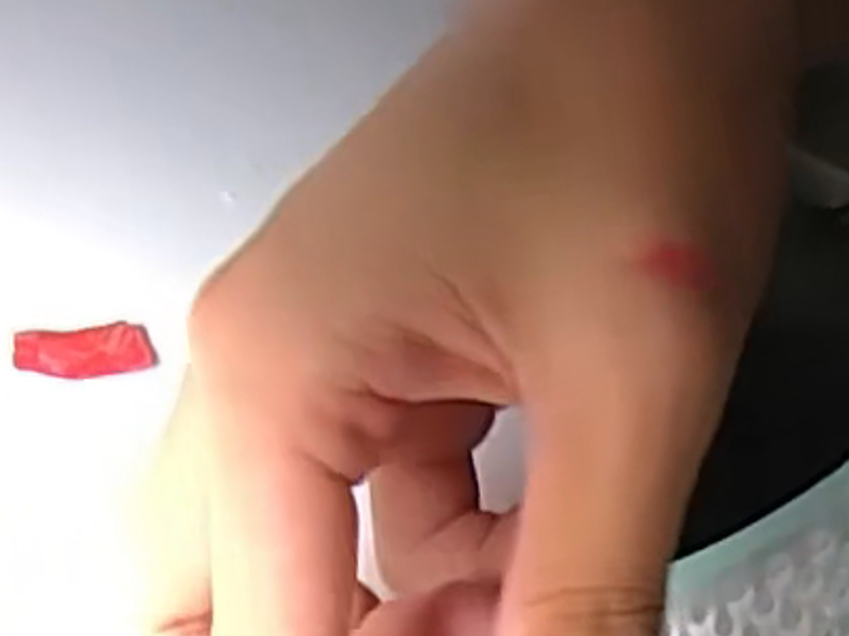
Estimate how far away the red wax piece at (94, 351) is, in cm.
29.5
